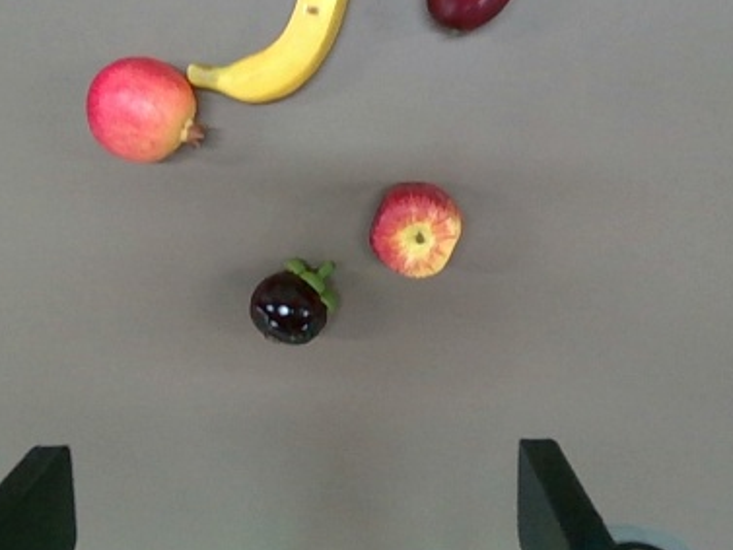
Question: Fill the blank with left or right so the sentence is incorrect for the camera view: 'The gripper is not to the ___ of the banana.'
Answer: Right.

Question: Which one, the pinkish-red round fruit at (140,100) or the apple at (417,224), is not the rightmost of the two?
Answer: The pinkish-red round fruit.

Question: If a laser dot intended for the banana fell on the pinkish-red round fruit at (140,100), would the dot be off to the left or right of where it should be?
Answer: Left.

